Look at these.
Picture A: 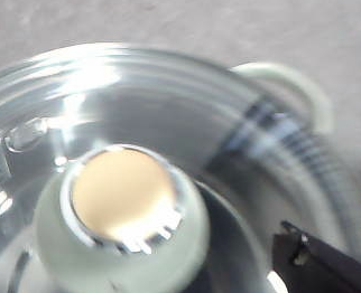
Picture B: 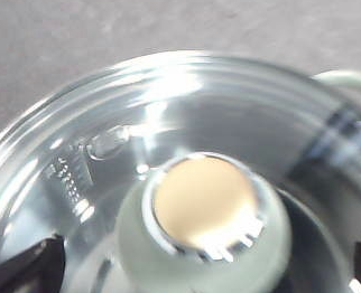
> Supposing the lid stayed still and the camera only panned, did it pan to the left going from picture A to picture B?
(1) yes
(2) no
(1)
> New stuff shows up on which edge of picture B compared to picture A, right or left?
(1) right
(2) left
(2)
